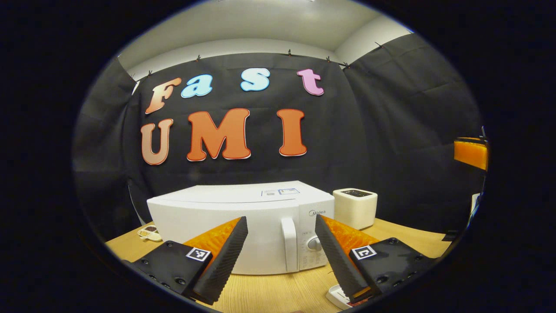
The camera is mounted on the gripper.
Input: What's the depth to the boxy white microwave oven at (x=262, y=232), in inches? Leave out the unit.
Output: 8.9
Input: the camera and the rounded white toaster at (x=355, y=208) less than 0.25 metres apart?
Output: no
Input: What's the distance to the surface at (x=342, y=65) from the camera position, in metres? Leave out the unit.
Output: 0.986
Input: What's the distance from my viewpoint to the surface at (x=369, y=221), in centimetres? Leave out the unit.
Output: 40.6
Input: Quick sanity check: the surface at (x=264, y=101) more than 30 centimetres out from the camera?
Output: yes
